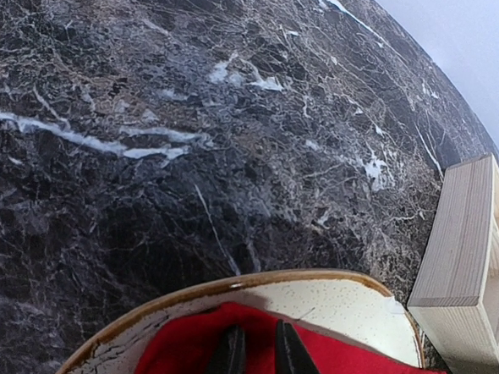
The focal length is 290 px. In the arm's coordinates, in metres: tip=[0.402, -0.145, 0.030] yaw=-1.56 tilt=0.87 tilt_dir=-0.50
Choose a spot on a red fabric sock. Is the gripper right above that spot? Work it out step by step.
Red fabric sock: at (179, 351)
Spot straight below the gripper: (255, 331)
Offset right in the image ≈ -0.027 m
Offset up in the image ≈ -0.005 m
Image right, in the arm's axes = (cos(yaw), sin(yaw)) = (cos(-1.56), sin(-1.56)) = (0.011, -1.000)
Image up, in the arm's axes = (-sin(yaw), cos(yaw)) = (1.000, 0.011)
Move = offset right × image right + offset up × image up = -0.027 × (0.011, -1.000) + (-0.005) × (1.000, 0.011) = (-0.005, 0.027) m
Target = tip + move = (0.402, -0.145) + (-0.005, 0.027) = (0.397, -0.118) m
Length of the move = √((-0.005)² + 0.027²) = 0.027 m
Lined up (within 0.02 m)? 0.027 ≥ 0.02, so no
